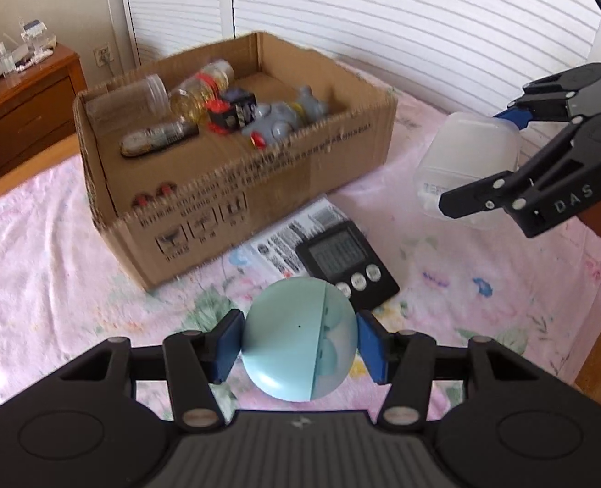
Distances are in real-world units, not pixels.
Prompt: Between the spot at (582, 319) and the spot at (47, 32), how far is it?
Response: approximately 1662 mm

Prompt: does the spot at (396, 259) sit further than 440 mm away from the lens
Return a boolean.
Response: false

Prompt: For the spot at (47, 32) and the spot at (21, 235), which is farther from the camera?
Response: the spot at (47, 32)

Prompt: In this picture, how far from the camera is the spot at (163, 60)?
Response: approximately 341 mm

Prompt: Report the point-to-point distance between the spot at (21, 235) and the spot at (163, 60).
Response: approximately 256 mm

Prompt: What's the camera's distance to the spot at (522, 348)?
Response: approximately 213 mm

